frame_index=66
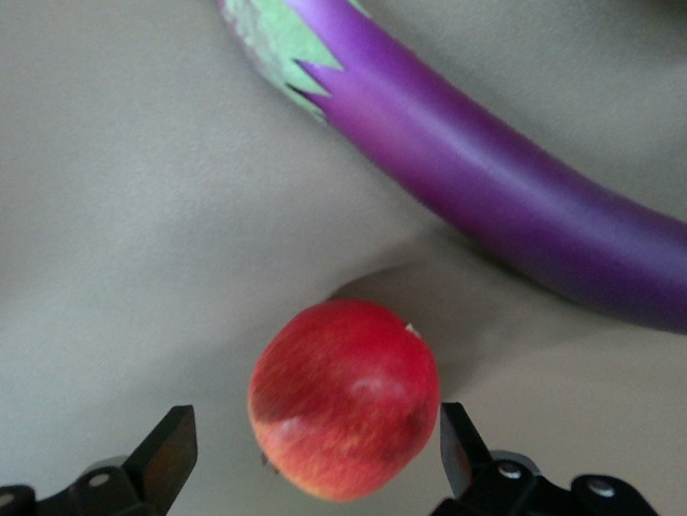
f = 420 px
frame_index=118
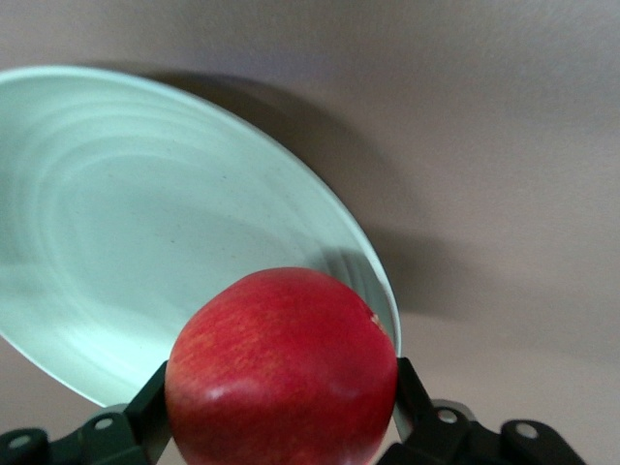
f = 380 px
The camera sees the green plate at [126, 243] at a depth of 18.3 centimeters.
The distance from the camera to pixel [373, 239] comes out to 15.7 centimeters.
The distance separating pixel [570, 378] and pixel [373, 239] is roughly 11.6 centimeters.
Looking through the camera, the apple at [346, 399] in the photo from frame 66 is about 14.2 centimeters away.
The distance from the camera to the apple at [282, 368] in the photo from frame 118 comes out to 10.7 centimeters.
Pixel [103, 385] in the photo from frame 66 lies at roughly 24.9 centimeters from the camera.
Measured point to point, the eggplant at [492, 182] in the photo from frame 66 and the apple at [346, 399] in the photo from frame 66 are 8.6 centimeters apart.
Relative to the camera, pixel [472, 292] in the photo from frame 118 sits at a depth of 15.9 centimeters.
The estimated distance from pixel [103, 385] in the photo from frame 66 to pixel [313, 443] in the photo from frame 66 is 17.2 centimeters.
